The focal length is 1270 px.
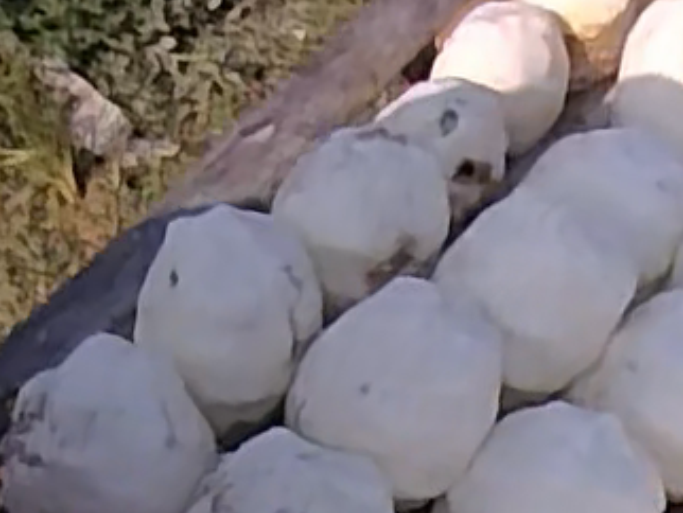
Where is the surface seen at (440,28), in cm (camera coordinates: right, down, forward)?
(5.3, -12.4, 69.9)

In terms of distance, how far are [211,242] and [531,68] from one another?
20.3cm

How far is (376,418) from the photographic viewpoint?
487 mm

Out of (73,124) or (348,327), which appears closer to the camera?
(348,327)

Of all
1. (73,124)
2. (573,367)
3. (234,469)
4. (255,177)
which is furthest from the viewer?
(73,124)

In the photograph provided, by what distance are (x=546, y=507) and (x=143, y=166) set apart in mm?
1070

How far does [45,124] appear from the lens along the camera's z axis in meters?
1.488

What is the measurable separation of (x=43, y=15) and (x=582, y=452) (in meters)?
1.197

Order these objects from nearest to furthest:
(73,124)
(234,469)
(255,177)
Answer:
(234,469) → (255,177) → (73,124)

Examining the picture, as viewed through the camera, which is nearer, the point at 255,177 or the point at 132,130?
the point at 255,177

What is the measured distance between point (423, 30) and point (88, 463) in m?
0.339

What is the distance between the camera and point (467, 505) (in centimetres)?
50.1

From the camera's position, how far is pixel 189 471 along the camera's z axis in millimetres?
488

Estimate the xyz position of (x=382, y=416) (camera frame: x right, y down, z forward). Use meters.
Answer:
(0.016, 0.061, 0.485)

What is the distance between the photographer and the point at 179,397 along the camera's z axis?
50.0 cm

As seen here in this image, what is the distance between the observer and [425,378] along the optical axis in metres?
0.477

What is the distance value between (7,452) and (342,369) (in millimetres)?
137

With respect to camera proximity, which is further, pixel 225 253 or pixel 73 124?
pixel 73 124

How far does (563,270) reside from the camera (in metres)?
0.524

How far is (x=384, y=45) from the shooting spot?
27.44 inches

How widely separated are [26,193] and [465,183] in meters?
0.949

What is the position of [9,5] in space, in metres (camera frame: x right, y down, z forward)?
(-0.399, -0.303, 1.510)

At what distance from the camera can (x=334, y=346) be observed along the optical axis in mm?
515
